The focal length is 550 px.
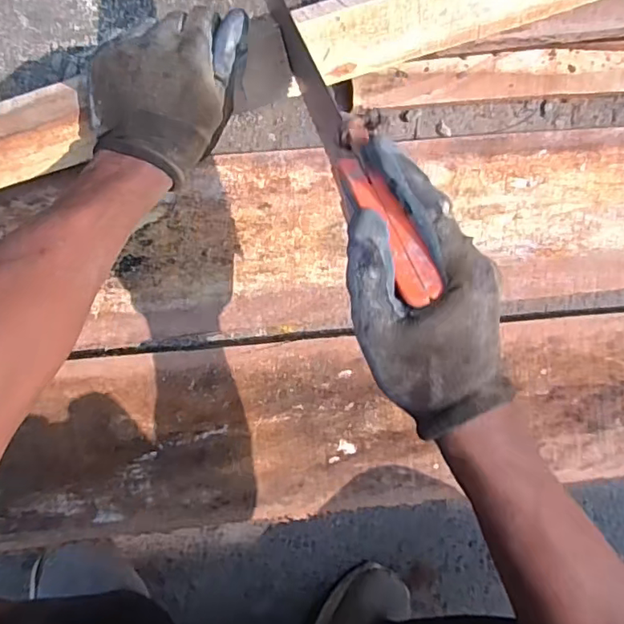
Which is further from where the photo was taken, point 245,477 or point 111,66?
point 245,477

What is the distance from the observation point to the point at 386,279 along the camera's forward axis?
0.940 ft

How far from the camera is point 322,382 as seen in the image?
573mm

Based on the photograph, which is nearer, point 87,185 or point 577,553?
point 577,553

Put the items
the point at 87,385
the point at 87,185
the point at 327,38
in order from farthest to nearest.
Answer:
the point at 87,385, the point at 327,38, the point at 87,185

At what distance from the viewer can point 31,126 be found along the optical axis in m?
0.398

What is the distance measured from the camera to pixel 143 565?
22.93 inches

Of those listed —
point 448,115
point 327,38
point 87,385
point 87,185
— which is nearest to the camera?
point 87,185

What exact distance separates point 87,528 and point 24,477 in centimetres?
8.0

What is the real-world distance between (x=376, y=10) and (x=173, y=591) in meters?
0.583

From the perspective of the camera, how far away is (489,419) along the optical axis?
11.96 inches

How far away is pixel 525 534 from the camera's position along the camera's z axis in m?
0.288

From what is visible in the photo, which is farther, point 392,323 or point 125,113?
point 125,113

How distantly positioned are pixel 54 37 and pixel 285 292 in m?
0.348

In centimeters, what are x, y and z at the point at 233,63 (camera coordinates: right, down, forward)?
(-5.8, -18.1, 37.7)

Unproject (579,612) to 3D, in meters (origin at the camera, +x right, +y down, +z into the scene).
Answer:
(0.126, 0.141, 0.285)

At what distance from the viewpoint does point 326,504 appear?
589 millimetres

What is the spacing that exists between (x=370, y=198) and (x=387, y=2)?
0.195 metres

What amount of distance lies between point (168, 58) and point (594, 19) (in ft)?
1.225

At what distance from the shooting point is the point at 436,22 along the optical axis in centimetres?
41.4

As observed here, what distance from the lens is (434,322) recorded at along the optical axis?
0.285 m

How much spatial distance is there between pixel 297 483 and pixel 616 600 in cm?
33.6

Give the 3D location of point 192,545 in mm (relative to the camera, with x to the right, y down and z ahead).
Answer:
(-129, 244, 600)
